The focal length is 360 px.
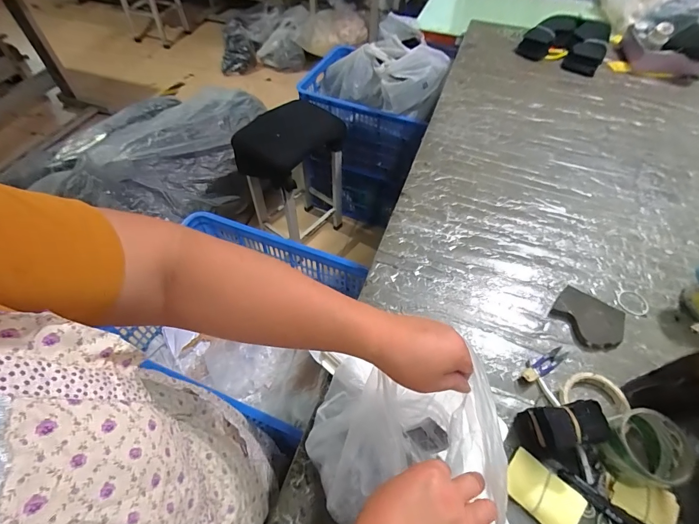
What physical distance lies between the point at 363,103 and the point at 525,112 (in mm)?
591

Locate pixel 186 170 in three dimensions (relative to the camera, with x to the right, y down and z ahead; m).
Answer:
(-0.671, -0.378, 1.491)

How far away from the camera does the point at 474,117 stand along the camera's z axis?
3.134ft

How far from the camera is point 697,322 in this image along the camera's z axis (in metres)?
0.612

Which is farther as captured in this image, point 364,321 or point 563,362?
point 563,362

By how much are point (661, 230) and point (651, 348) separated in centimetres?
28.9

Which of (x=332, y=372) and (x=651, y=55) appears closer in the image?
(x=332, y=372)

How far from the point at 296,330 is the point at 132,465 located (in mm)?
156

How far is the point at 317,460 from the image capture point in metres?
0.437

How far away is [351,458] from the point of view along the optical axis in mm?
415

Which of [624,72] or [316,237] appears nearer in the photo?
[624,72]

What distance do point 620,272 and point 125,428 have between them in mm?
796

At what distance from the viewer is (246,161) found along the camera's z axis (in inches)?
47.74

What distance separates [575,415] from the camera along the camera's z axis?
45.6cm

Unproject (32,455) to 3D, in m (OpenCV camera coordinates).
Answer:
(-0.159, 0.097, 0.182)

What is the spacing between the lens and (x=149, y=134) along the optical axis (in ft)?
4.820

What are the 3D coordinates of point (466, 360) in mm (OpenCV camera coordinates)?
(115, 97, 357)

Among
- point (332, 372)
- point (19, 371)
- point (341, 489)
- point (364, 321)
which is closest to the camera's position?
point (19, 371)

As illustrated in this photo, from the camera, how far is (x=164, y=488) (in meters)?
0.244

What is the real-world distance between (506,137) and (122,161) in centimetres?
137.7

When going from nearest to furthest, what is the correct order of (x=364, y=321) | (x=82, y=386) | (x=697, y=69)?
(x=82, y=386), (x=364, y=321), (x=697, y=69)

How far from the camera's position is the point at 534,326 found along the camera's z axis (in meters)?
0.616

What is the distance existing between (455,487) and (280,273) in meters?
0.251
